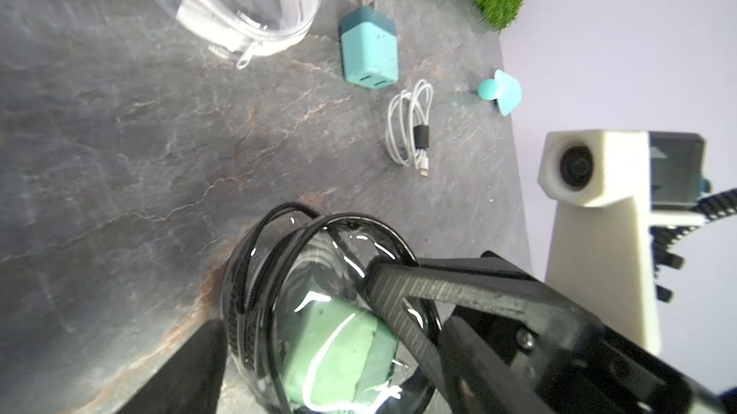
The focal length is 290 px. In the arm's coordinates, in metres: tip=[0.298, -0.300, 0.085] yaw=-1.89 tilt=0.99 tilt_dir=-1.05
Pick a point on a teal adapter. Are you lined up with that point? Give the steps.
Teal adapter: at (368, 29)
Going straight down, the gripper lands at: (316, 332)
Offset right in the image ≈ 0.075 m
Offset up in the image ≈ 0.163 m
Image right, in the arm's axes = (cos(yaw), sin(yaw)) = (cos(-1.89), sin(-1.89)) = (-0.314, -0.949)
Image up, in the arm's axes = (-sin(yaw), cos(yaw)) = (0.949, -0.314)
Move = offset right × image right + offset up × image up = 0.075 × (-0.314, -0.949) + 0.163 × (0.949, -0.314) = (0.131, -0.122) m
Target = tip + move = (0.298, -0.300) + (0.131, -0.122) = (0.429, -0.422) m
Length of the move = √(0.131² + (-0.122)²) = 0.179 m
Lined up (within 0.02 m)? 0.179 ≥ 0.02, so no
